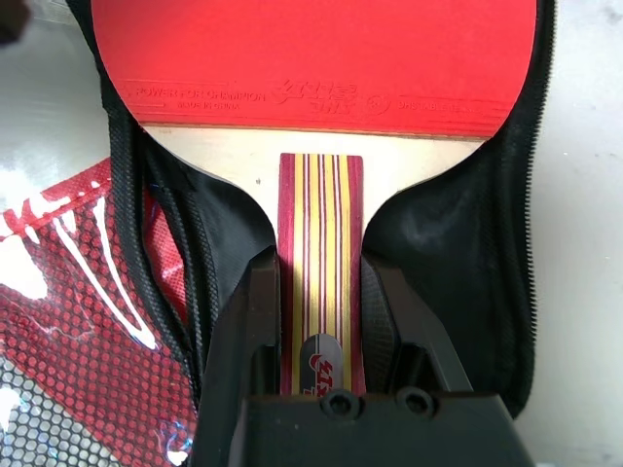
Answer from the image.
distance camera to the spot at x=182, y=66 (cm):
12
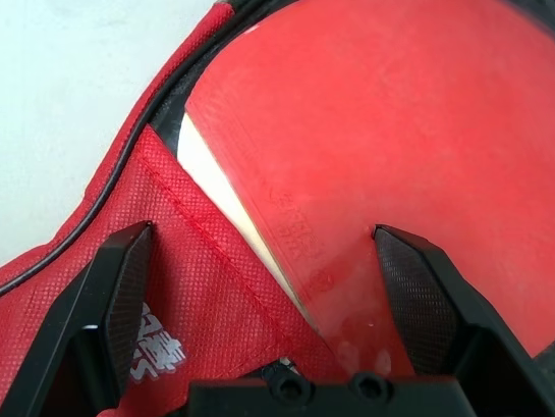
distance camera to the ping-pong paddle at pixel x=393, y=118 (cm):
13
